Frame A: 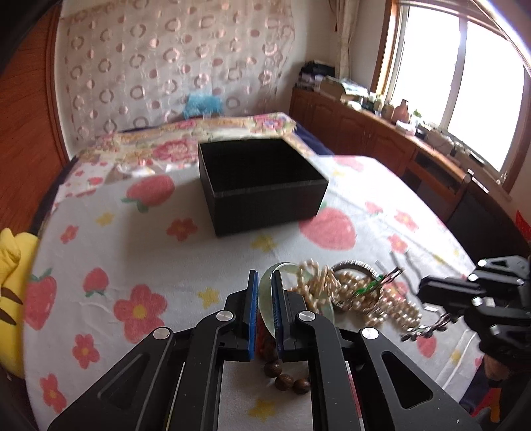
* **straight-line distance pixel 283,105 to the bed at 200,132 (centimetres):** 135.8
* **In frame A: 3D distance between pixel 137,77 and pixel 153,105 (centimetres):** 36.1
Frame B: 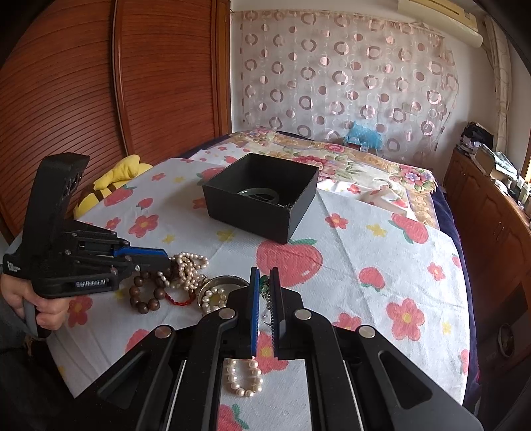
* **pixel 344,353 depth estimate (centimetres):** 6.2
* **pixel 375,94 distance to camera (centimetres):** 143.6
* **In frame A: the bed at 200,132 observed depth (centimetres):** 109.3
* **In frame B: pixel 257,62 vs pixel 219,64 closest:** pixel 219,64
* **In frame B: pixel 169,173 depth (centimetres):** 42.6
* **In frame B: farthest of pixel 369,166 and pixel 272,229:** pixel 369,166
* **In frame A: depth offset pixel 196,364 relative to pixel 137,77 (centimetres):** -113.6
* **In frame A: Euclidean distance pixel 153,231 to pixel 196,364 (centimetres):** 19.4
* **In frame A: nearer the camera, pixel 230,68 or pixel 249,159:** pixel 249,159
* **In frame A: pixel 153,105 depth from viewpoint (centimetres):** 147.5
